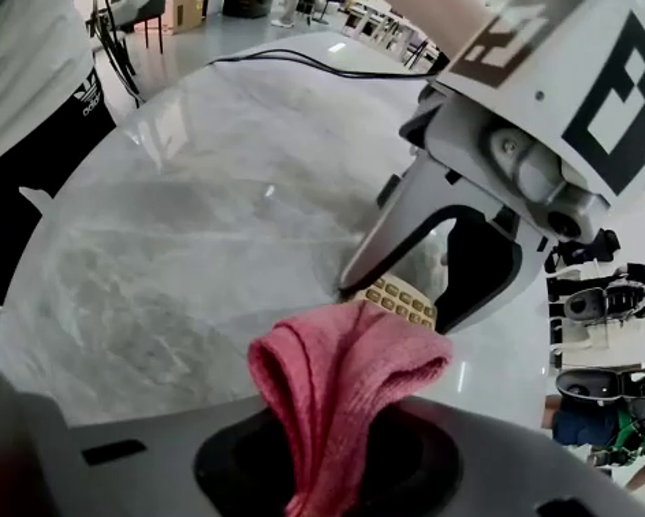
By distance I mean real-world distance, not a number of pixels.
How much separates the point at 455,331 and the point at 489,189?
114 mm

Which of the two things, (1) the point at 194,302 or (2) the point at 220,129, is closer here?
(1) the point at 194,302

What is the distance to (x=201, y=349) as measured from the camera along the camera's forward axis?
0.364 ft

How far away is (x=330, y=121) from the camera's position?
8.68 inches

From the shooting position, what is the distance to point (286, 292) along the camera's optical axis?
0.139m

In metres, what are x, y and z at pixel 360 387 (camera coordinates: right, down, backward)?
(0.013, 0.046, -0.064)

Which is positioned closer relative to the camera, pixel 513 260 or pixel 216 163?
pixel 513 260

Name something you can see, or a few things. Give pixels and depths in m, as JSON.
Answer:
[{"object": "bunched pink terry cloth", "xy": [334, 382], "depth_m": 0.071}]

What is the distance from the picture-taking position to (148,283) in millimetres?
114

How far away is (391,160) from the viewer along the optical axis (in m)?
0.230

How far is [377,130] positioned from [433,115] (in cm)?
19.8

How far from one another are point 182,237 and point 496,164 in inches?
7.27

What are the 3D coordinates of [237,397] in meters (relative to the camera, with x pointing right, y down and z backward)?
(-0.054, 0.083, -0.106)

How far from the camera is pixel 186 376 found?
0.102 m

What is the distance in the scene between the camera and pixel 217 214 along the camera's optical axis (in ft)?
0.473

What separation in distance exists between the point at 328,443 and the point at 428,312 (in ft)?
0.403

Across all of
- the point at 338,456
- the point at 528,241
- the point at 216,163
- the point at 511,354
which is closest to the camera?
the point at 338,456

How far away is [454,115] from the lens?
69 mm
